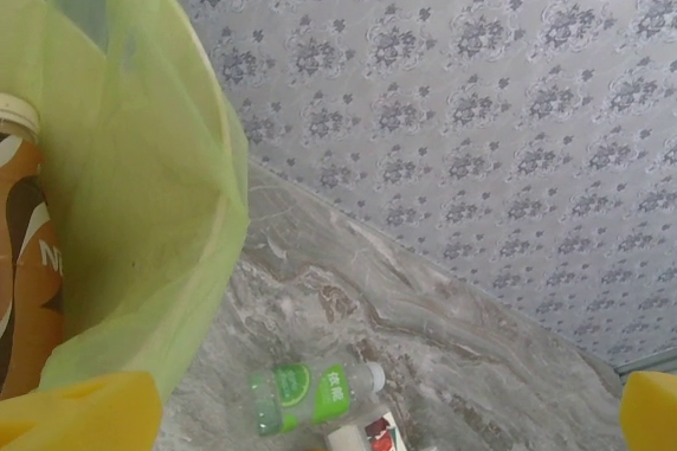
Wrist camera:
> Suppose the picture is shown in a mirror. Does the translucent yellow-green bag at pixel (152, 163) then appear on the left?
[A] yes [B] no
B
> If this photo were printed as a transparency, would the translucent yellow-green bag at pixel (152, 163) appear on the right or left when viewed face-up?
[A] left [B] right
A
